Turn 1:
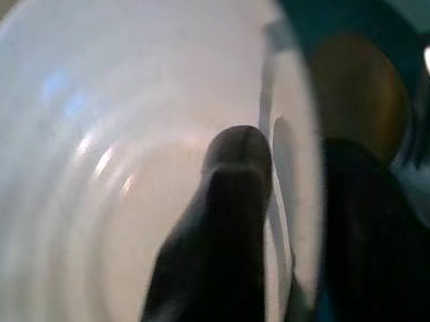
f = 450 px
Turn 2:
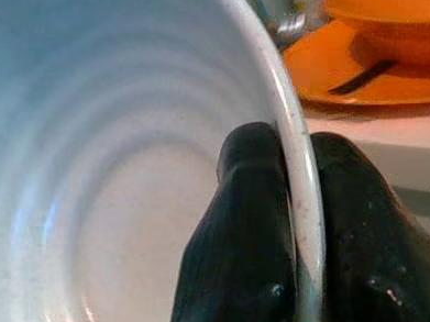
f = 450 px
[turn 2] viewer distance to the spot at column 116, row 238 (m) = 0.146
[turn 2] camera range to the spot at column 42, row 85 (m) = 0.152
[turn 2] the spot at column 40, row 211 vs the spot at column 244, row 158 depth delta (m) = 0.086
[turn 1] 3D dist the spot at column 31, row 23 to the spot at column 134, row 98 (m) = 0.043
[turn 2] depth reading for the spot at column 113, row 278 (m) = 0.144
